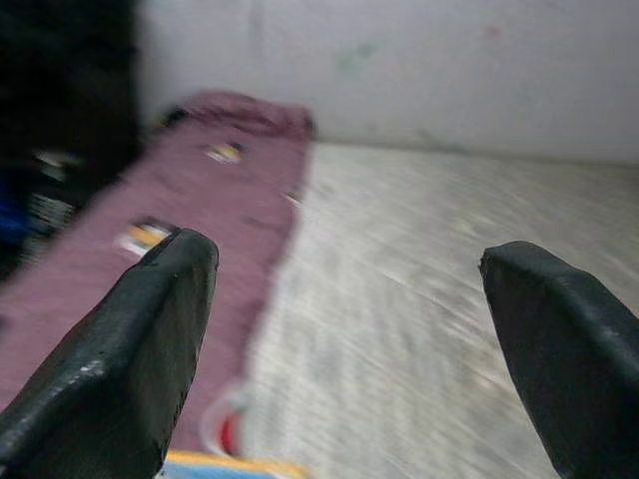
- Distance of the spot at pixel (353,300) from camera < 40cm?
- No.
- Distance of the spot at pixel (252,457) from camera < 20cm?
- No.
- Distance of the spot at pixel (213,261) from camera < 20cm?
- Yes.
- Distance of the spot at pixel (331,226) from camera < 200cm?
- Yes.
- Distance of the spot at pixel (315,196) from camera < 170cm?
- Yes.
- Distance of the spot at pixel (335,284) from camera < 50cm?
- No.
